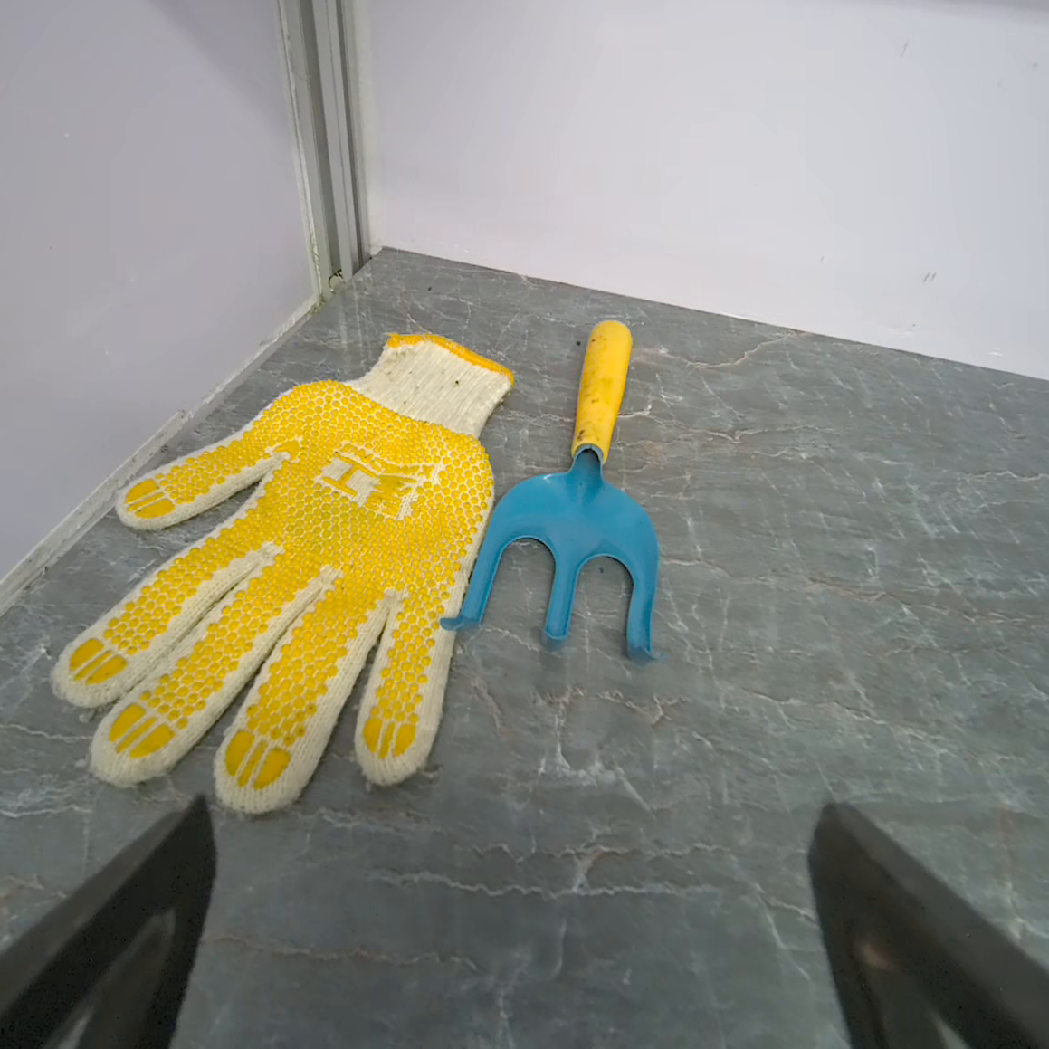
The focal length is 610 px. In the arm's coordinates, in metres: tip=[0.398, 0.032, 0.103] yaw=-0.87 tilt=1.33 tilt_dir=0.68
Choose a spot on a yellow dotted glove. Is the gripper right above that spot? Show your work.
Yellow dotted glove: at (293, 564)
Going straight down, the gripper lands at: (466, 997)
Offset right in the picture ≈ -0.072 m
Offset up in the picture ≈ 0.127 m
Picture right, in the arm's axes = (cos(yaw), sin(yaw)) = (cos(-0.87), sin(-0.87)) = (0.645, -0.764)
Picture up, in the arm's axes = (-sin(yaw), cos(yaw)) = (0.764, 0.645)
Move = offset right * picture right + offset up * picture up = -0.072 * (0.645, -0.764) + 0.127 * (0.764, 0.645) = (0.051, 0.137) m
Target = tip + move = (0.398, 0.032) + (0.051, 0.137) = (0.449, 0.169) m
Length of the move = sqrt(0.051^2 + 0.137^2) = 0.146 m
Lined up (within 0.02 m)? 0.146 >= 0.02, so no
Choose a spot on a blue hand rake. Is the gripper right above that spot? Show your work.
Blue hand rake: at (572, 535)
Going straight down, the gripper lands at: (466, 997)
Offset right in the picture ≈ 0.040 m
Offset up in the picture ≈ 0.145 m
Picture right, in the arm's axes = (cos(yaw), sin(yaw)) = (cos(-0.87), sin(-0.87)) = (0.645, -0.764)
Picture up, in the arm's axes = (-sin(yaw), cos(yaw)) = (0.764, 0.645)
Move = offset right * picture right + offset up * picture up = 0.040 * (0.645, -0.764) + 0.145 * (0.764, 0.645) = (0.137, 0.063) m
Target = tip + move = (0.398, 0.032) + (0.137, 0.063) = (0.535, 0.095) m
Length of the move = sqrt(0.137^2 + 0.063^2) = 0.151 m
Lined up (within 0.02 m)? 0.151 >= 0.02, so no
